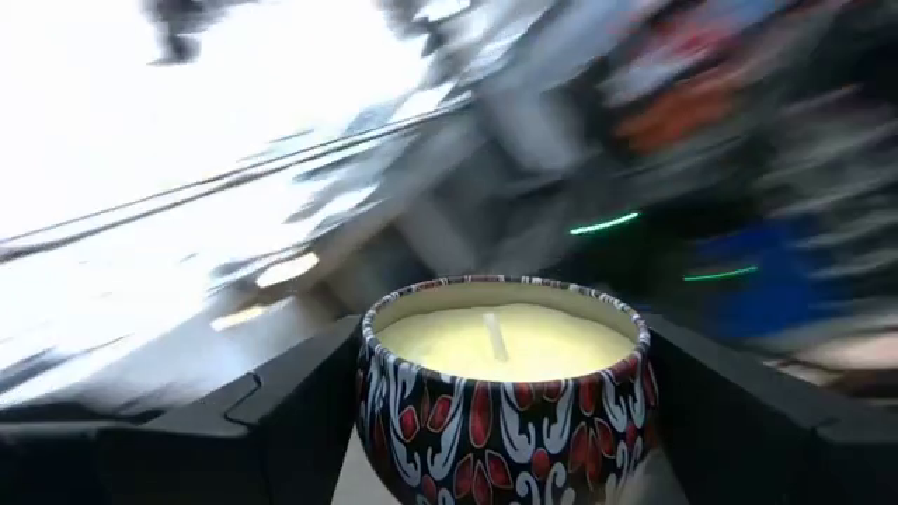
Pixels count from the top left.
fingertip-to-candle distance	1.7 cm
